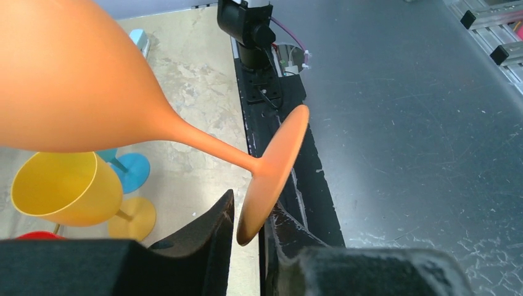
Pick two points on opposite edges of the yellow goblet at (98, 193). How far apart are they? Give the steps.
Physical size ≈ 17.8 cm
Edges: (16, 173), (153, 207)
Apparent size = sqrt((153 - 16)^2 + (207 - 173)^2) = 141 px
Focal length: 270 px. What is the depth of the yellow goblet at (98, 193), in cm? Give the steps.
Distance from the camera = focal length * physical size / apparent size = 270 * 17.8 / 141 = 34.1 cm
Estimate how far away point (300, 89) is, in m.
0.506
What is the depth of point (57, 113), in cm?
9.5
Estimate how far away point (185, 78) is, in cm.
54.8
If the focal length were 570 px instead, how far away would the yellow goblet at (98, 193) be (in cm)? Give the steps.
Distance from the camera = focal length * physical size / apparent size = 570 * 17.8 / 141 = 72.0 cm
